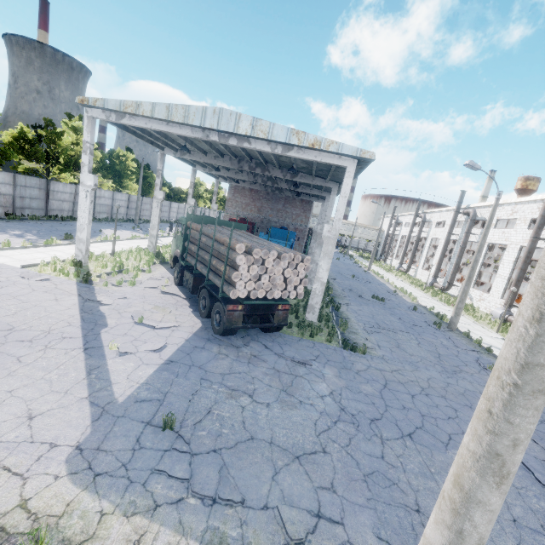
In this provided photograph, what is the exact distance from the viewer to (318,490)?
196 inches

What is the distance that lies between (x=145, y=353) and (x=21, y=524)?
4.52m

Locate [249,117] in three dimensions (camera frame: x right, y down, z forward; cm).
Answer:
(-105, -699, 1225)

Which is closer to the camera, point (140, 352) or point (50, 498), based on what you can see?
point (50, 498)

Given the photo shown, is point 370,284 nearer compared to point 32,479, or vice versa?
point 32,479

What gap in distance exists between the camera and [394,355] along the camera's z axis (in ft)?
38.8

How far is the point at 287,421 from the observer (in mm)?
6559

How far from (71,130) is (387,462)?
1674 inches

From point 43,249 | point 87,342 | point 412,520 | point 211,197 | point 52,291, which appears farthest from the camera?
point 211,197

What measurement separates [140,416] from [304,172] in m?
17.7

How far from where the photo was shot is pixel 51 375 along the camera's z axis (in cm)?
638

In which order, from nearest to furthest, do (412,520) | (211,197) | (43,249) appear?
(412,520)
(43,249)
(211,197)

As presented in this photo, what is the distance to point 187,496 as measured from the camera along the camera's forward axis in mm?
4418

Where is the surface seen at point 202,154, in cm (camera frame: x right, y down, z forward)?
(-504, -846, 1955)

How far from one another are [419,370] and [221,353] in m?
7.84

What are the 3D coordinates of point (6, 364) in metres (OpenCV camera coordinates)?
(-6.29, 2.17, 6.45)

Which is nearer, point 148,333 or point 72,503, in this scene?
point 72,503

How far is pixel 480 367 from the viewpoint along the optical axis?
12.6 meters

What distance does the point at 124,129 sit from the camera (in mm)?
15891

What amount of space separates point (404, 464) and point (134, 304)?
34.6 ft

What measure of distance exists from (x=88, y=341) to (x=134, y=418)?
11.7ft

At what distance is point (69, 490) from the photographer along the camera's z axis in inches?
163

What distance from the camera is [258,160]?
20016mm
